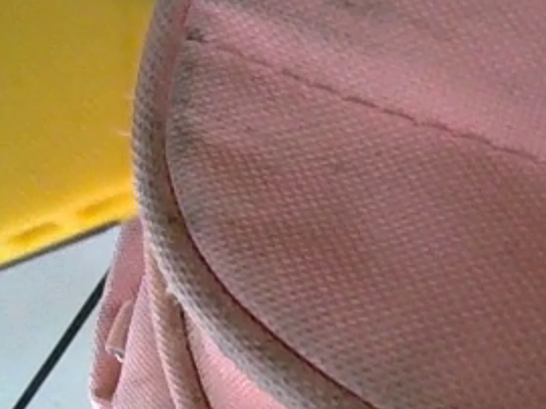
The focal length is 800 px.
point <219, 243> z distance from camera: 8.6 centimeters.
which farther point <7, 296> vs point <122, 90>: Point <7, 296>.
camera range to point <318, 306>: 8.0 centimeters.
point <45, 286> camera range: 27.1 centimeters.
distance from camera to point <45, 73>: 12.1 centimeters.
